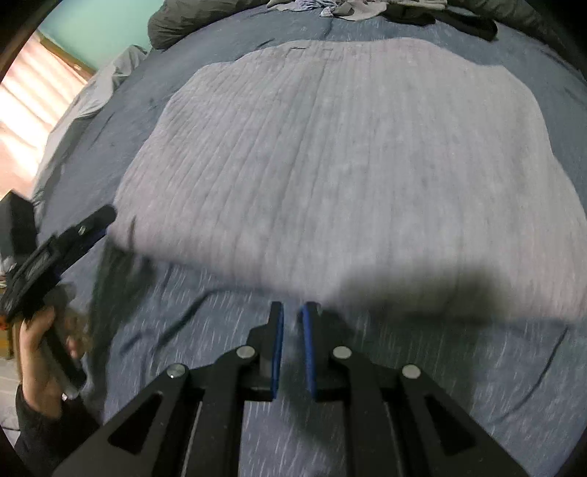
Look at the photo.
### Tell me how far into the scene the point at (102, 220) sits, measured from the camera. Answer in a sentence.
The point at (102, 220) lies at roughly 15.6 centimeters from the camera.

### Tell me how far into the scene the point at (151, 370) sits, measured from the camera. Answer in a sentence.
The point at (151, 370) lies at roughly 16.1 centimeters from the camera.

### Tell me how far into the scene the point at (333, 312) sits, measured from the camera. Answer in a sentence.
The point at (333, 312) lies at roughly 12.5 centimeters from the camera.

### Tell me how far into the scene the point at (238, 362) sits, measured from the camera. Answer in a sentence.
The point at (238, 362) lies at roughly 7.2 centimeters from the camera.

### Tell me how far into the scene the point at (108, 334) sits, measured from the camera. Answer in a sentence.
The point at (108, 334) lies at roughly 19.1 centimeters from the camera.

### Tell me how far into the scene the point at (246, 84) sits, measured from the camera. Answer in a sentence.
The point at (246, 84) lies at roughly 19.9 centimeters from the camera.

